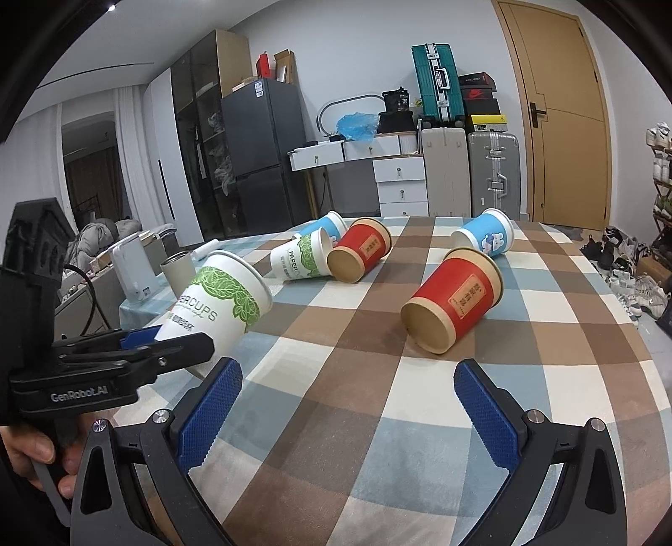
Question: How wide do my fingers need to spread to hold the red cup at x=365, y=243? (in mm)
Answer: Around 60mm

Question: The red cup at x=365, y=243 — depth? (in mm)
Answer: Around 352mm

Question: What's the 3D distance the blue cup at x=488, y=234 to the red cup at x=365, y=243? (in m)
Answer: Around 0.181m

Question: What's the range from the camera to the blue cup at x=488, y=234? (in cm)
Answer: Around 32.5cm

